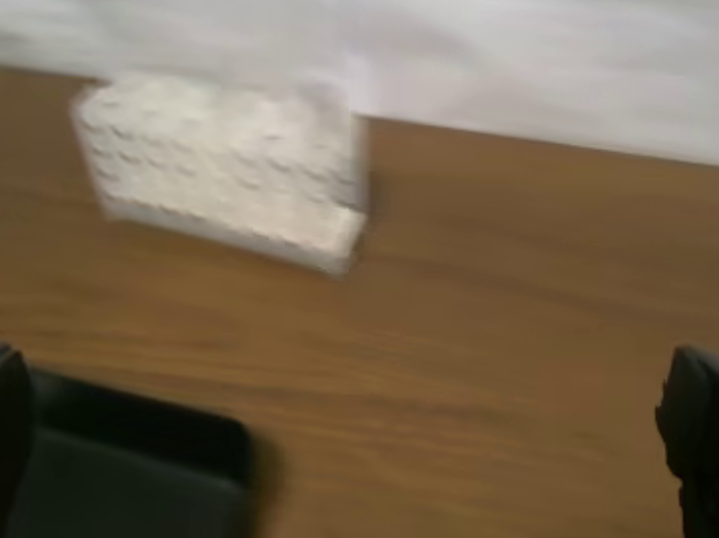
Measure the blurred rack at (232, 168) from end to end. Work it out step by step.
Actual size: about 19.7 cm
Opposite edges: (73, 118), (366, 193)
Apparent size = sqrt((366 - 73)^2 + (193 - 118)^2) = 302 px
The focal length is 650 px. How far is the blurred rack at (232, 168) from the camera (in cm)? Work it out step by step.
Depth = focal length * actual size / apparent size = 650 * 19.7 / 302 = 42.4 cm
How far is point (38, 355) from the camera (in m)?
0.377
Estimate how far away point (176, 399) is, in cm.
35.0
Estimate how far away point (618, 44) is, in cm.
47.4
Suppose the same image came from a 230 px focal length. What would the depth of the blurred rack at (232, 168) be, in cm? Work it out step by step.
Depth = focal length * actual size / apparent size = 230 * 19.7 / 302 = 15.0 cm
